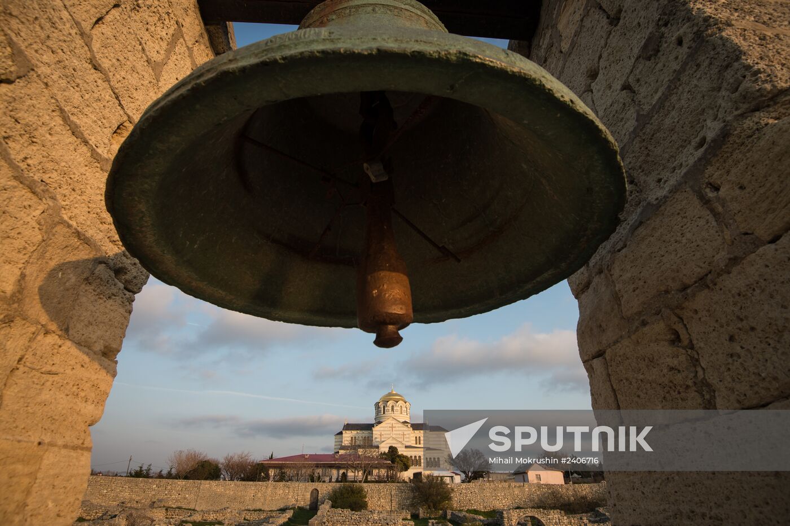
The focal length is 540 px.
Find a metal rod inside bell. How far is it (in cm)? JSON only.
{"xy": [381, 273], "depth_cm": 206.3}
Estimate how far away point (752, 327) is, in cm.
190.2
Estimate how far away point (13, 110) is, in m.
2.15
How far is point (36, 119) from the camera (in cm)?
227.0
